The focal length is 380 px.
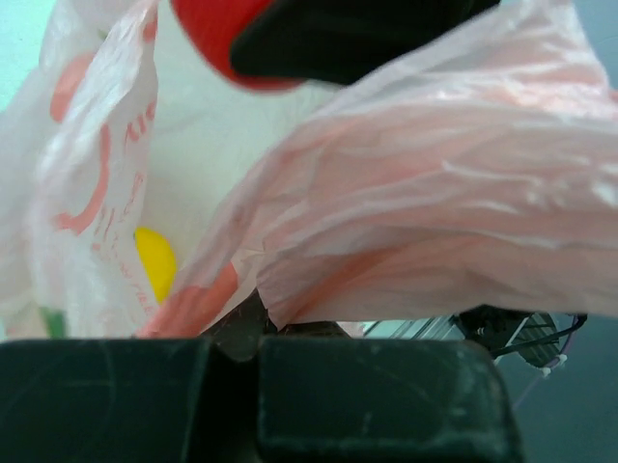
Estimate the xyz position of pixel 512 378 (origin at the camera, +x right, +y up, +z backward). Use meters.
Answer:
(0.248, -0.178, -0.458)

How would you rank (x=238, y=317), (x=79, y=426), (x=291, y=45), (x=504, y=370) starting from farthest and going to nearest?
1. (x=504, y=370)
2. (x=291, y=45)
3. (x=238, y=317)
4. (x=79, y=426)

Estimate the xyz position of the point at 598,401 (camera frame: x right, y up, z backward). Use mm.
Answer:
(377, -222, -491)

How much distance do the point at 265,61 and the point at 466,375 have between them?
13.3 cm

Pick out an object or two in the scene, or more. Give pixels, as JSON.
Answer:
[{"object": "small yellow plastic fruit", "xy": [154, 260]}]

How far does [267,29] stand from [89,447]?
13.3 cm

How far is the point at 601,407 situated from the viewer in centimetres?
48.8

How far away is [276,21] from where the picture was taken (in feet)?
0.42

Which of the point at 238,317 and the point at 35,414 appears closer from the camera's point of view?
the point at 35,414

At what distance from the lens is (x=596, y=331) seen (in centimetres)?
54.6

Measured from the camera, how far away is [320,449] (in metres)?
0.03

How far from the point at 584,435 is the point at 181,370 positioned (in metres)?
0.60

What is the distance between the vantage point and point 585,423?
46.9cm

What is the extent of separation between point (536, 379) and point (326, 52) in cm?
50.0

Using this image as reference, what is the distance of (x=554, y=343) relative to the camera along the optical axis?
495 millimetres

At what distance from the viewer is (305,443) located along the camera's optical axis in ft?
0.10

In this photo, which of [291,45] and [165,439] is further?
[291,45]

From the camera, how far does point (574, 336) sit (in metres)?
0.52
